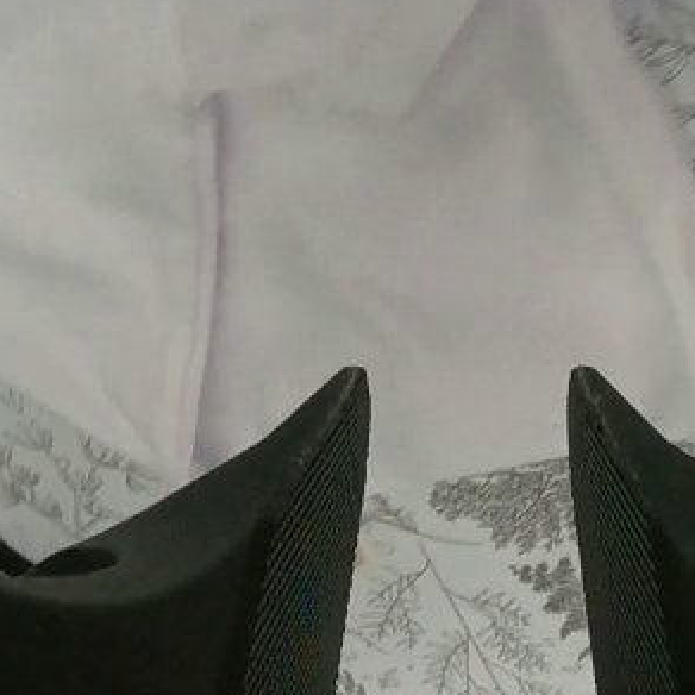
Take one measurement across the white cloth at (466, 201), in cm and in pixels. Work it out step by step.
True span ≈ 13.3 cm
Endpoints: (219, 264), (678, 149)
Span in the image = √((678 − 219)² + (264 − 149)²) = 473 px
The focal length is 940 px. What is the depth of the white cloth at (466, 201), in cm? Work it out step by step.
Depth = focal length × true span / span in the image = 940 × 13.3 / 473 = 26.4 cm
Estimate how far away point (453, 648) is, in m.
0.349
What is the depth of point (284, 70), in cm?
23.3
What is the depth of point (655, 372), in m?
0.265
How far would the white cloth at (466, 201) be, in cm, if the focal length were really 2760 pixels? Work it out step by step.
Depth = focal length × true span / span in the image = 2760 × 13.3 / 473 = 77.6 cm
